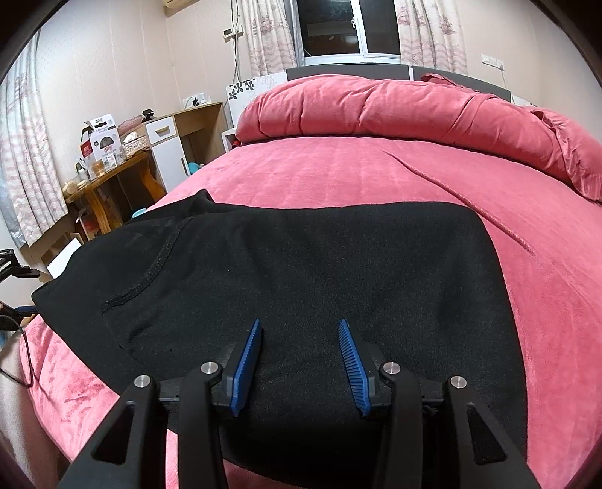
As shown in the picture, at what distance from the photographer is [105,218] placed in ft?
2.905

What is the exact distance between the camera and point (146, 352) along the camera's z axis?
0.409ft

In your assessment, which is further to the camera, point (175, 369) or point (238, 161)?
point (238, 161)

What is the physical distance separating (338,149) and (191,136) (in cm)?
215.8

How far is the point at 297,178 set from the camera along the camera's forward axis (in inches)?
13.91

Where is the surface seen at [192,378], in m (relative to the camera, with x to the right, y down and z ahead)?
(-0.037, 0.041, 0.068)

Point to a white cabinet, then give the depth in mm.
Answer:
[169, 150], 1299 mm

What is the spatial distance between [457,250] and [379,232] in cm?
5.9

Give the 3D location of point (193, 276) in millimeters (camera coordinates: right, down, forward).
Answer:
(-84, 12, 172)

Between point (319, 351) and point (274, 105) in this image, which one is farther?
point (274, 105)

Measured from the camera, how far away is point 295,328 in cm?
12.4

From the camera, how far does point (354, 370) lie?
0.081 m

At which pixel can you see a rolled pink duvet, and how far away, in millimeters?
(395, 109), 486 millimeters

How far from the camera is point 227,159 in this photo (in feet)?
1.982

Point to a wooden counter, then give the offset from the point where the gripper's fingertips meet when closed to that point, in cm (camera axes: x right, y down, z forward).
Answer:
[127,165], offset (-96.6, -58.2, 83.5)

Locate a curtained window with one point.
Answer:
(331, 28)

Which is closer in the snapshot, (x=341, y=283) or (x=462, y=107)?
(x=341, y=283)

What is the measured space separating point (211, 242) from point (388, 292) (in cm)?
14.8

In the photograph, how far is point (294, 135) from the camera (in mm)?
669

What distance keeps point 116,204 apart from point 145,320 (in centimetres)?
160.3

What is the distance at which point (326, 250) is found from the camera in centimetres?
16.1

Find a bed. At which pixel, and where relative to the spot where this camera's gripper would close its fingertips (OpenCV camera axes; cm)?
[376,176], offset (11.7, -16.6, 19.3)
